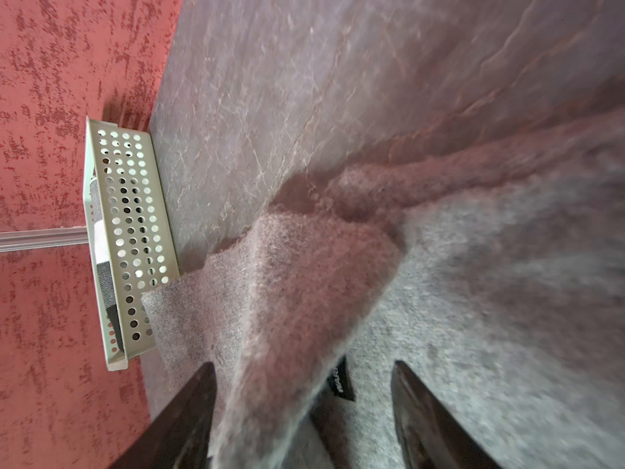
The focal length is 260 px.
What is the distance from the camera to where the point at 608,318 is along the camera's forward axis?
9.3 centimetres

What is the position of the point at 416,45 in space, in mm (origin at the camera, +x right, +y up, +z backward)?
(48, 83, -124)

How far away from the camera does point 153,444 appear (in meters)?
0.061

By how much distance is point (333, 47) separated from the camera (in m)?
0.156

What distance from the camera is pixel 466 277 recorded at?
12.1 centimetres

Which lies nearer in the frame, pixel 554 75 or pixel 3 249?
pixel 554 75

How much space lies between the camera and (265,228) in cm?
16.1

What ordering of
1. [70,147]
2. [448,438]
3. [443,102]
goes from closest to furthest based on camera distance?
1. [448,438]
2. [443,102]
3. [70,147]

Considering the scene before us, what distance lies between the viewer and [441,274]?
12.8 centimetres

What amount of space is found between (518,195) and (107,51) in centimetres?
47.0

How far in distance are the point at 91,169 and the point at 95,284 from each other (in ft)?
0.681

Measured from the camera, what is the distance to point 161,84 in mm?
365

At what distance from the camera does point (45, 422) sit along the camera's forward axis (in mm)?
561

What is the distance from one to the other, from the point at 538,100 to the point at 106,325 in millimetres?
654

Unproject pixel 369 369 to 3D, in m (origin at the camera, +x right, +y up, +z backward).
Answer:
(0.034, -0.076, -0.162)

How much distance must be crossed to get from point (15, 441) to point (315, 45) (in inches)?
34.89

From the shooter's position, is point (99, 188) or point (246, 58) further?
point (99, 188)

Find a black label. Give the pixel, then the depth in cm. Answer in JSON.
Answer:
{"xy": [341, 382], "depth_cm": 17.8}
